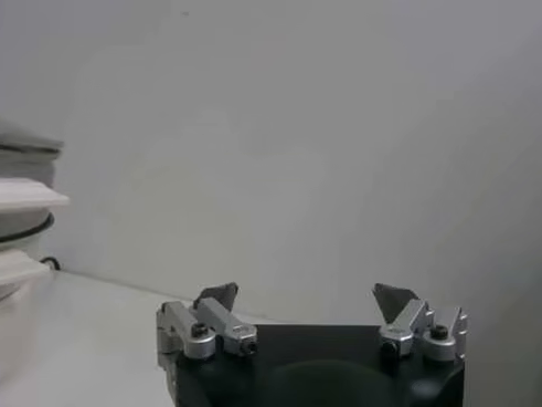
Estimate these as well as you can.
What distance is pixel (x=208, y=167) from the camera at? 596 millimeters
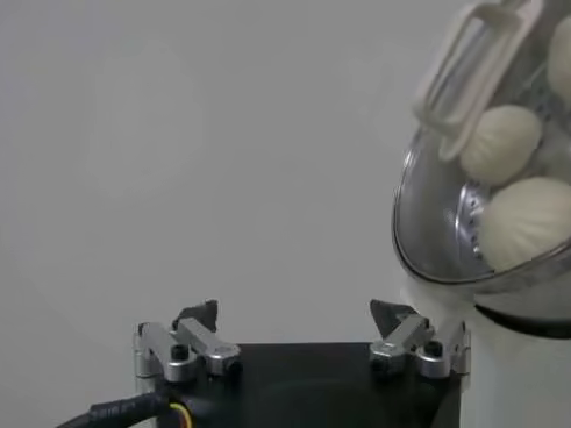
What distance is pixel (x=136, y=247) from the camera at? 618 millimeters
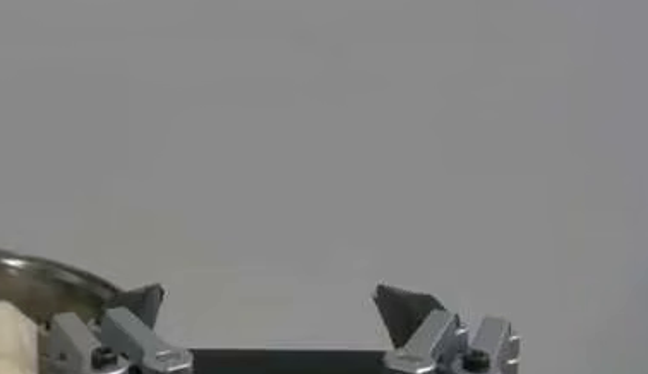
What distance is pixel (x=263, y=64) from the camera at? 590 millimeters
